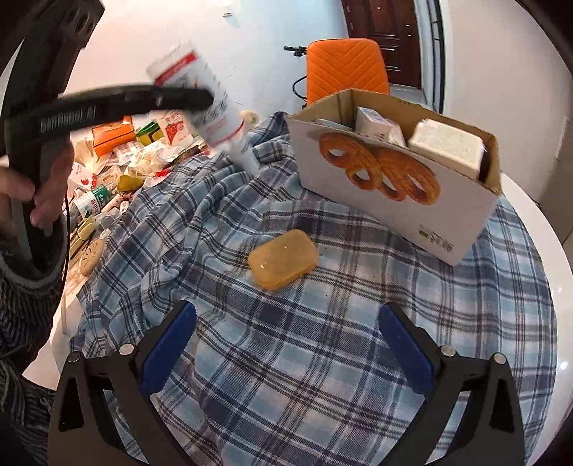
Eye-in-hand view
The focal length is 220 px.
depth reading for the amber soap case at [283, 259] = 197 mm
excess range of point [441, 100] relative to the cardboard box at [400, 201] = 1316 mm
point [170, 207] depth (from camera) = 281 mm
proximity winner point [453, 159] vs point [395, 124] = point [453, 159]
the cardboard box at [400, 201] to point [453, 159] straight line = 66 mm
